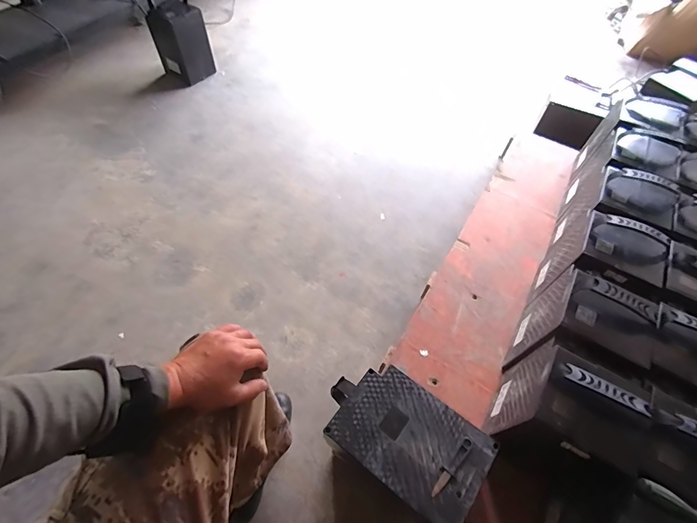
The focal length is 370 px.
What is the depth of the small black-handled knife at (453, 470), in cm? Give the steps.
Edges: (471, 440), (430, 495)
Actual span parallel to the image plane ~ 11.7 cm
Span in the image = sqrt((471 - 430)**2 + (495 - 440)**2) = 69 px
Depth = focal length * actual span / span in the image = 370 * 11.7 / 69 = 62.7 cm
